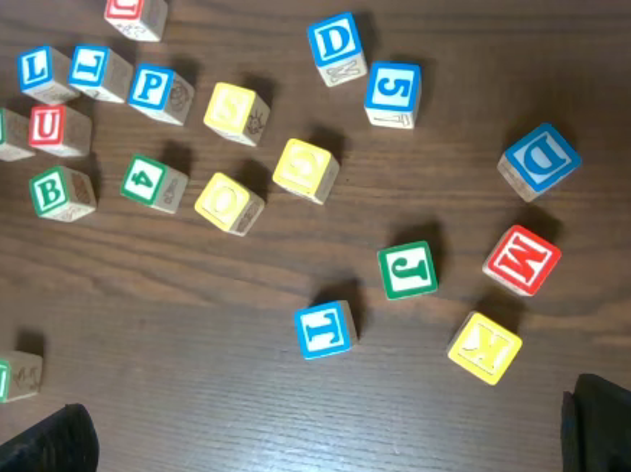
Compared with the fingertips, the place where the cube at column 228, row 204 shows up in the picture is higher.
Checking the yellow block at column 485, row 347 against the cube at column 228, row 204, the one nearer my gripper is the yellow block.
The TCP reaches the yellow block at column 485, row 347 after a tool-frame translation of 9.4 cm to the right, 8.2 cm down and 14.5 cm forward.
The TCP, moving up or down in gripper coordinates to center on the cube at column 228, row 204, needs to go 2.4 cm down.
